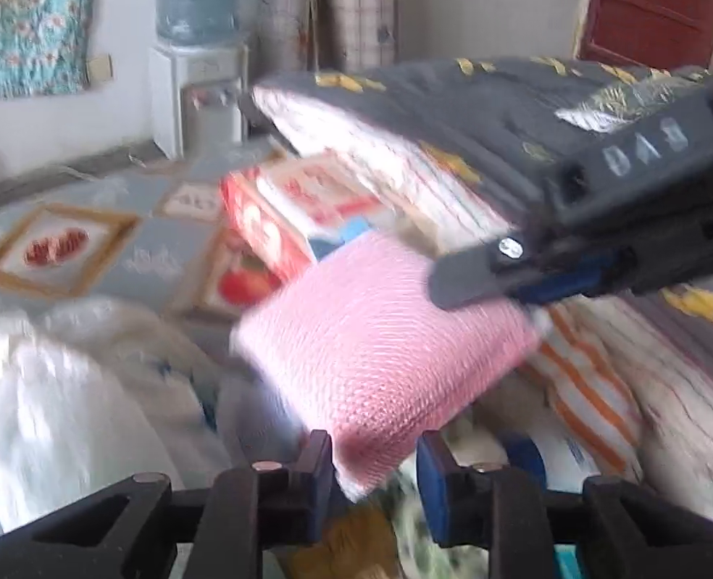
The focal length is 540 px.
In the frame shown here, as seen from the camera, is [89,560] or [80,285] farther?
[80,285]

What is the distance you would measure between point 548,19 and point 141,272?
2.593 m

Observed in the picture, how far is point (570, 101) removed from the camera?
700 millimetres

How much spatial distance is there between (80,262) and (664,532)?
0.452m

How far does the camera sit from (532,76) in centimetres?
74.3

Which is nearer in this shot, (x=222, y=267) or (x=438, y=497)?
(x=438, y=497)

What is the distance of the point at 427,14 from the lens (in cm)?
199.3

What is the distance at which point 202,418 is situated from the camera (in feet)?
0.673

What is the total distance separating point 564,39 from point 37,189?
2501 millimetres

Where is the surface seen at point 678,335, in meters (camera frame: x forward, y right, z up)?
(0.314, 0.214, -0.028)

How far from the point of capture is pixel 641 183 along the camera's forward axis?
0.337 feet

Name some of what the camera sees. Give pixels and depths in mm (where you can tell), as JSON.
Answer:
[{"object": "white plastic bag", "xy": [28, 401], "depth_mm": 168}, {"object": "water dispenser", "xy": [197, 61]}, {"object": "folded pink knitted cloth", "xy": [383, 344], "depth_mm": 177}]

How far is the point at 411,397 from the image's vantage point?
0.168 metres

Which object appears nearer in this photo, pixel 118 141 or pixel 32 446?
pixel 32 446

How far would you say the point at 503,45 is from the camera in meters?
2.282

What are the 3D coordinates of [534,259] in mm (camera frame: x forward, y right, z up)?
(145, 49, 9)

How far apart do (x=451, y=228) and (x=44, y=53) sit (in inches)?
61.71

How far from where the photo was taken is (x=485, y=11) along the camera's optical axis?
6.950 ft
